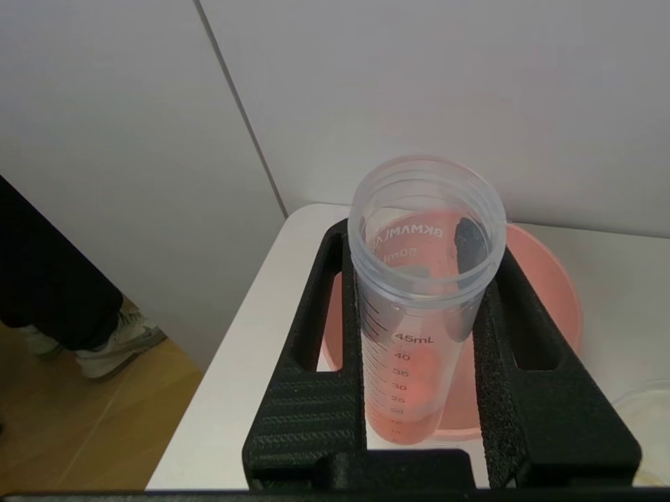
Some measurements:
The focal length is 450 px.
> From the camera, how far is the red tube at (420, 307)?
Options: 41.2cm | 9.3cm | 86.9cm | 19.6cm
9.3cm
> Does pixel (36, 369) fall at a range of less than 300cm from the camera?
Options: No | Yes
Yes
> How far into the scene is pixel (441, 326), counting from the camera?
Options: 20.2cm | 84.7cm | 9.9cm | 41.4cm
9.9cm
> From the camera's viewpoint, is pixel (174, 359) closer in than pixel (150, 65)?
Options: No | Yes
No
